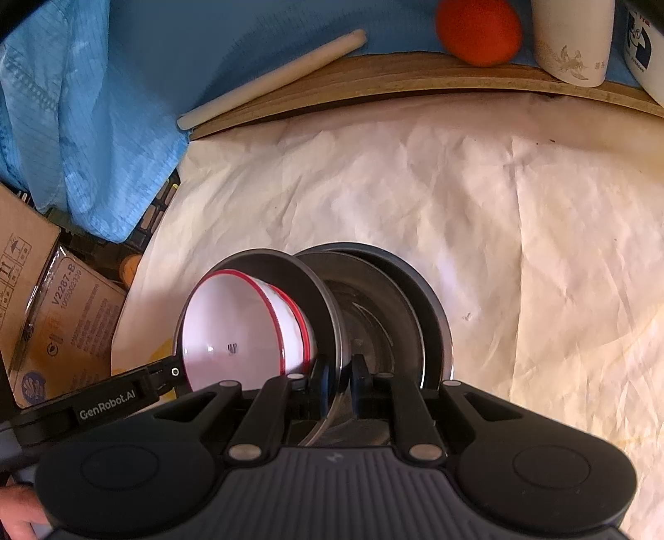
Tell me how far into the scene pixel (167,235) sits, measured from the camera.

0.331 metres

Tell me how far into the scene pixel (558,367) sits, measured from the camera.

0.156 metres

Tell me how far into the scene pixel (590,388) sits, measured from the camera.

0.142 metres

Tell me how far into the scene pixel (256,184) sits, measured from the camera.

0.320 metres

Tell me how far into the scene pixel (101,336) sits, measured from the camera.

0.302 metres

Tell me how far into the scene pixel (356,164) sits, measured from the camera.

0.275 metres

